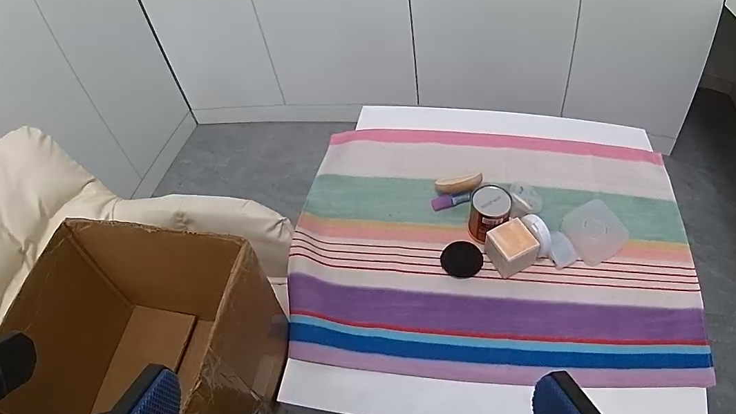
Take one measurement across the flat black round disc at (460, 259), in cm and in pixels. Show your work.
True size ≈ 5.7 cm
Endpoints: (440, 256), (483, 263)
Size in pixels = √((483 − 440)² + (263 − 256)²) = 44 px
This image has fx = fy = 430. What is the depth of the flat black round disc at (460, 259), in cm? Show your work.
Distance from the camera = focal length × true size / size in pixels = 430 × 5.7 / 44 = 55.7 cm
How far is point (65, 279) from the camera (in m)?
0.480
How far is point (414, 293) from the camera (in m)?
0.531
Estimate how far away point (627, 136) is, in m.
0.631
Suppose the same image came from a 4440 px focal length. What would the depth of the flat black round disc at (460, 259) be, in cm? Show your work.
Distance from the camera = focal length × true size / size in pixels = 4440 × 5.7 / 44 = 575.2 cm
